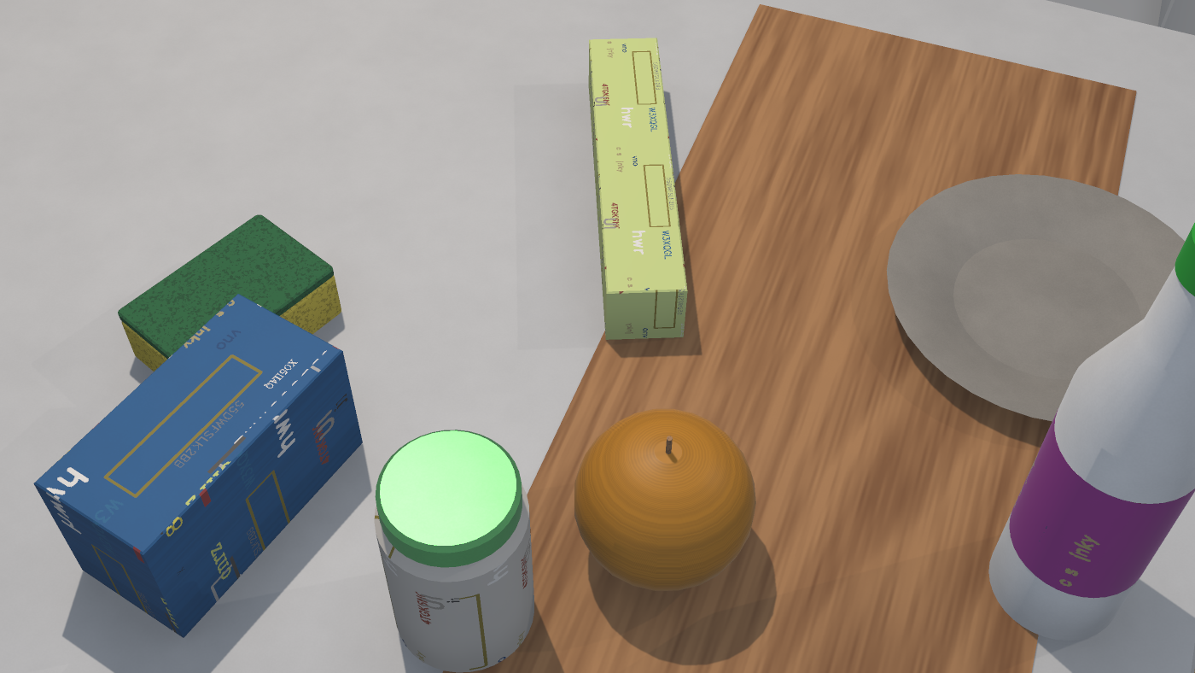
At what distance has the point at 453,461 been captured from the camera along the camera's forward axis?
1.805 ft

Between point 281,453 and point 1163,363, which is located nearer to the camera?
point 1163,363

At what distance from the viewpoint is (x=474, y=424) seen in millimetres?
693

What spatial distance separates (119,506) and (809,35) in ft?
1.753

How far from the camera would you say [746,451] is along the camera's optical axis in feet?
2.241

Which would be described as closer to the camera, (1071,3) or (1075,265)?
(1075,265)

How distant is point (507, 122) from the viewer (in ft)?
2.744

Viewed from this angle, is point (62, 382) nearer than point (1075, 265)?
Yes

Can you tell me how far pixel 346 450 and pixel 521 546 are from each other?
15.5cm

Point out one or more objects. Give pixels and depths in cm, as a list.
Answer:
- box [635,192]: 74.3 cm
- jar [456,549]: 52.6 cm

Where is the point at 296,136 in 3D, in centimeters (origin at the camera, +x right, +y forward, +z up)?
(-18.2, 82.7, 12.1)

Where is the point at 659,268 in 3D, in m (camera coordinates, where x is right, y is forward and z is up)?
(0.032, 0.708, 0.035)

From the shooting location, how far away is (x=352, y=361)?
0.718 meters

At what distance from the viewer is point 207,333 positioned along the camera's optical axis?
633 millimetres

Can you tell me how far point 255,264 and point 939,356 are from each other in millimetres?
356

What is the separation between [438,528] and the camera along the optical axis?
0.530 m

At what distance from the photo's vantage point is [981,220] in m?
0.771

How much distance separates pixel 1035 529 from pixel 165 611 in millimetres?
379
